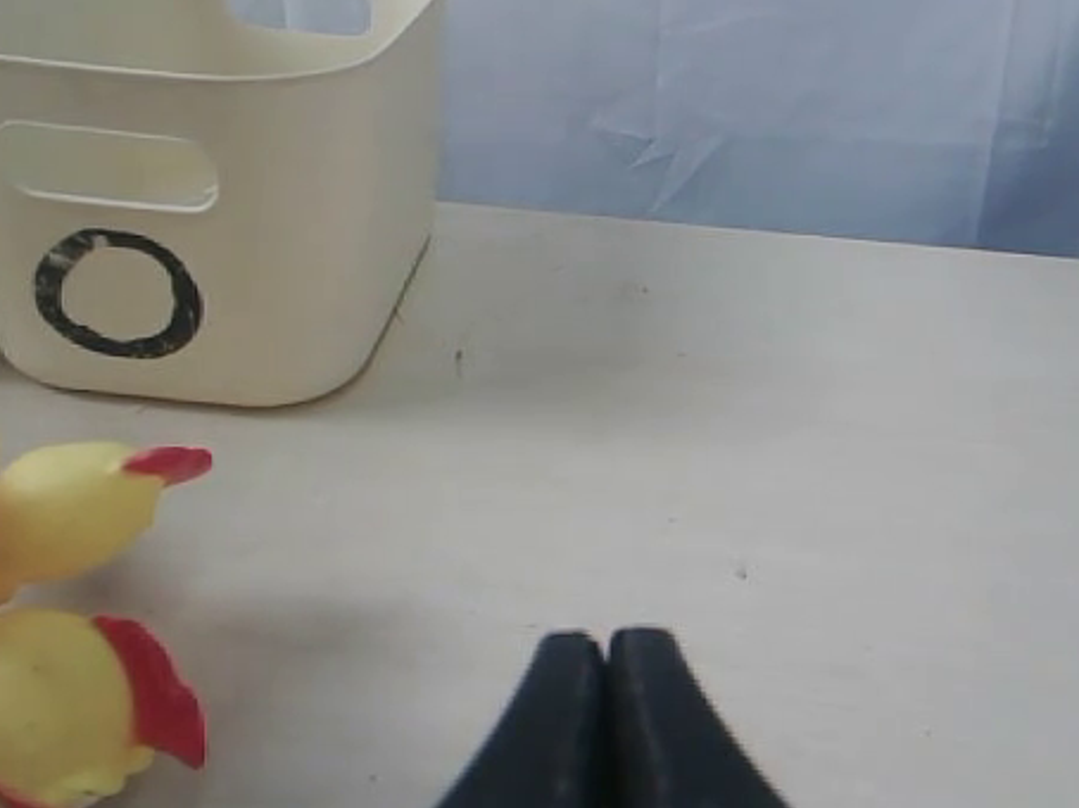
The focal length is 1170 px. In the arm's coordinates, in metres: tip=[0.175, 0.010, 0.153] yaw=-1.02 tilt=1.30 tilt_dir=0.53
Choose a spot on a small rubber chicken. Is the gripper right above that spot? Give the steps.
Small rubber chicken: at (43, 707)
Where the gripper would land: below the image
Offset right in the image ≈ -0.125 m
Offset up in the image ≈ 0.117 m
Image right, in the arm's axes = (cos(yaw), sin(yaw)) = (cos(-1.02), sin(-1.02)) = (0.523, -0.852)
Image up, in the arm's axes = (-sin(yaw), cos(yaw)) = (0.852, 0.523)
Move = offset right × image right + offset up × image up = -0.125 × (0.523, -0.852) + 0.117 × (0.852, 0.523) = (0.034, 0.168) m
Goal = tip + move = (0.175, 0.010) + (0.034, 0.168) = (0.209, 0.178) m
Length of the move = √(0.034² + 0.168²) = 0.171 m
Lined up (within 0.02 m)? 0.171 ≥ 0.02, so no
